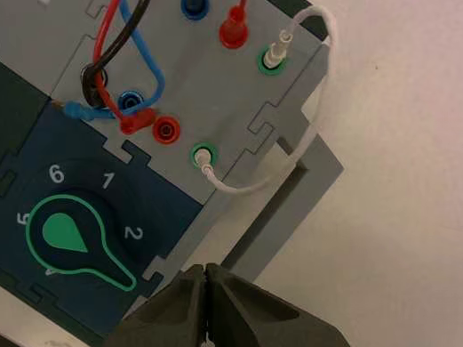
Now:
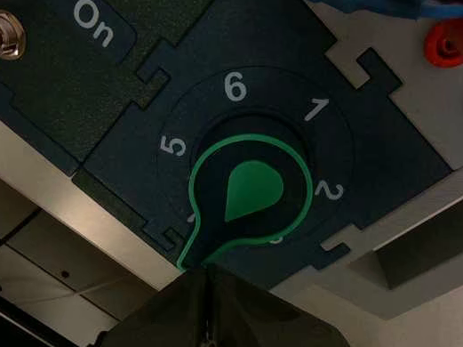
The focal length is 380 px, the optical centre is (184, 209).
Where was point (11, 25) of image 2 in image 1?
out of view
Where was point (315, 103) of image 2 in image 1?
[107, 176]
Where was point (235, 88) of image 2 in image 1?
[56, 174]
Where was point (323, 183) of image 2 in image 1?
[128, 228]
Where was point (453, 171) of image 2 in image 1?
[203, 205]
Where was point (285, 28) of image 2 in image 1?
[77, 136]
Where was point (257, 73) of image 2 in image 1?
[67, 163]
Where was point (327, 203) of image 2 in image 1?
[135, 242]
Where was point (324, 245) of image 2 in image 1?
[145, 276]
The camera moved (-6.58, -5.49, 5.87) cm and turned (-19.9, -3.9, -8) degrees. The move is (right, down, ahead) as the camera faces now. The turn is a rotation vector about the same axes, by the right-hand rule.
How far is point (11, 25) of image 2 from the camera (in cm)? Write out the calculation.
In image 1: out of view, so can't triangulate
Depth by eye ≈ 13.5 cm
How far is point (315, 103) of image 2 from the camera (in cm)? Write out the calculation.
In image 1: (107, 176)
Lens distortion: small
Without the rotation = (107, 176) rotated by (19.9, 3.9, 8) degrees = (143, 25)
Parallax in x = 143 − 315 = -172 px
Pixels from centre = 143 − 184 = -41 px
Depth = (focal length × move right − pixels from centre × move ahead) ÷ parallax = (380 × (-6.58) − (-41) × 5.87) ÷ (-172) = (-2500.4 − (-240.67)) ÷ (-172) = -2259.73 ÷ (-172) = 13.1 cm
